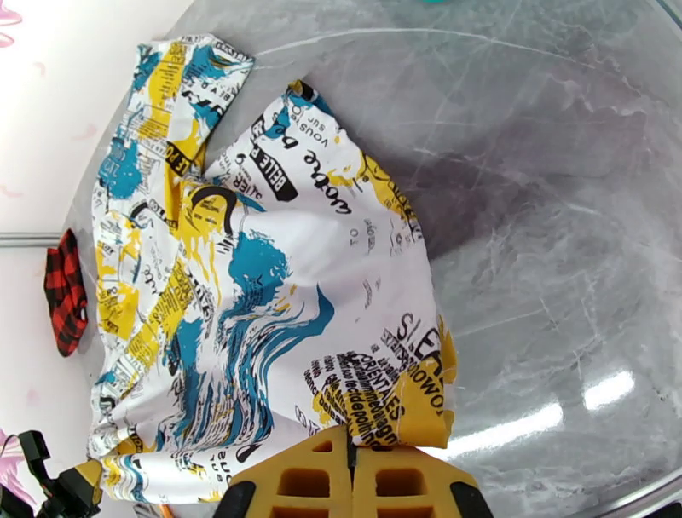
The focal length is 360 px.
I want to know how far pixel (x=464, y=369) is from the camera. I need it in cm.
I'd estimate 21.2 cm.
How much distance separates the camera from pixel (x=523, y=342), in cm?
It's about 19.3 cm away.
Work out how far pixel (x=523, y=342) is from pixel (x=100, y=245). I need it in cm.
It's about 51.5 cm.
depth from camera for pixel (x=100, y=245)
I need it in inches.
Maybe 16.4 in.
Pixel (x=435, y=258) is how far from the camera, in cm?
Depth: 22.2 cm.
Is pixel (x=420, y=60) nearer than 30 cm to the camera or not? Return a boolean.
true
